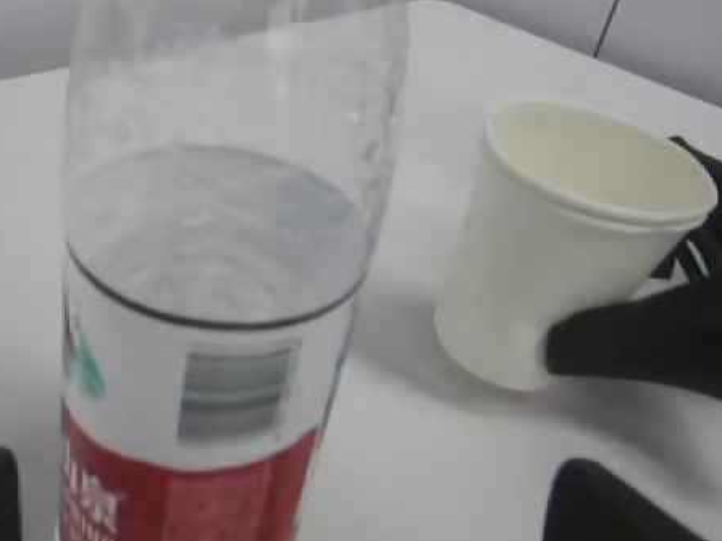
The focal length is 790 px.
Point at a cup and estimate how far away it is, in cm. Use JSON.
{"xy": [583, 201], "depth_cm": 27.0}
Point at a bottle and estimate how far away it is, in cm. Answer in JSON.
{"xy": [209, 259], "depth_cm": 14.4}
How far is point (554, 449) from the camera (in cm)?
33.8
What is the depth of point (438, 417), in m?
0.339
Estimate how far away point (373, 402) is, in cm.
33.7
